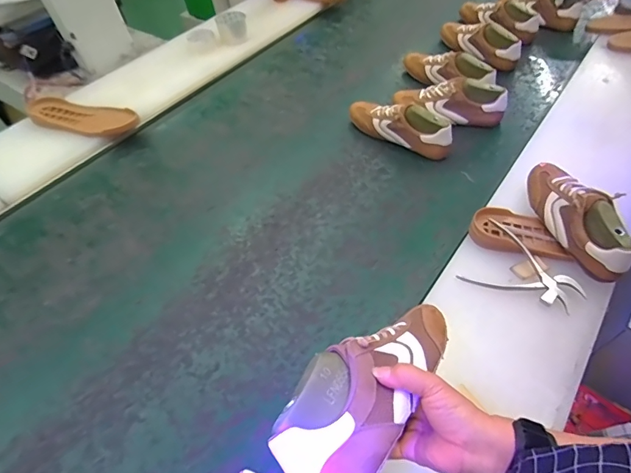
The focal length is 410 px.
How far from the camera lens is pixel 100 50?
4.014 feet

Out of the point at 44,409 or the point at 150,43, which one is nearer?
the point at 44,409

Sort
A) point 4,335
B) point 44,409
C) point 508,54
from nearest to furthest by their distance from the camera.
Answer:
1. point 44,409
2. point 4,335
3. point 508,54

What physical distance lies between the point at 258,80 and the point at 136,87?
0.343 metres

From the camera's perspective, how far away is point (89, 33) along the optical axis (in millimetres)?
1191

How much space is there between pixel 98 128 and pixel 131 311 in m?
0.511

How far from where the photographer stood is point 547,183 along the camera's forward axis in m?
0.723

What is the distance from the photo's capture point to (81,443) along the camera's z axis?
0.630 m

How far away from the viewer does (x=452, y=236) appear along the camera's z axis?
2.655 ft

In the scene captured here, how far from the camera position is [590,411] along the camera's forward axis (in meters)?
0.760

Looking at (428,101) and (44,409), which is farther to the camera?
(428,101)

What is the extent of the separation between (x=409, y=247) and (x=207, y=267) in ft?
1.314

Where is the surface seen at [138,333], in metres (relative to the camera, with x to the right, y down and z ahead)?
(-0.305, 0.169, 0.743)

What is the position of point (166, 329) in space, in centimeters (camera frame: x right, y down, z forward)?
(-25.6, 16.2, 74.2)

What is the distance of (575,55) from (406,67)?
57.7 cm

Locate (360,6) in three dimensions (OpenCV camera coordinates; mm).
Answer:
(167, -833, 1481)

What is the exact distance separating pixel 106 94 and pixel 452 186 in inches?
38.99

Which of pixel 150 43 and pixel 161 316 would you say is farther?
pixel 150 43

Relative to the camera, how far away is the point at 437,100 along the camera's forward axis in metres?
1.018

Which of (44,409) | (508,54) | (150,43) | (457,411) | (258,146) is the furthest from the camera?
(150,43)

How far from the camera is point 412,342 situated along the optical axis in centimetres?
43.8

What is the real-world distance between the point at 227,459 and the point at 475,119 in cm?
92.2

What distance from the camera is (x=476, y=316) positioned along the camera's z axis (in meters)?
0.638
